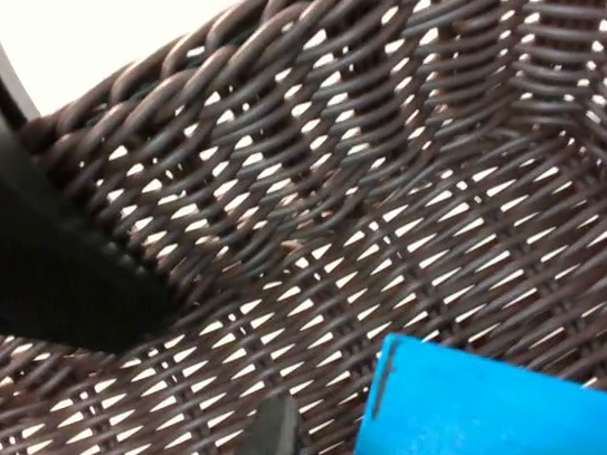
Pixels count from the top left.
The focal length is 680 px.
* **estimated depth of the surface at column 277, row 46:** 15.1 cm
* **line length the surface at column 293, row 275 to the surface at column 340, row 98:** 5.5 cm
* **distance between the surface at column 453, row 60 and the surface at column 158, row 79:** 7.3 cm
* **the surface at column 453, row 60 distance to camera:** 17.4 cm
* **estimated depth of the surface at column 293, row 275:** 19.9 cm
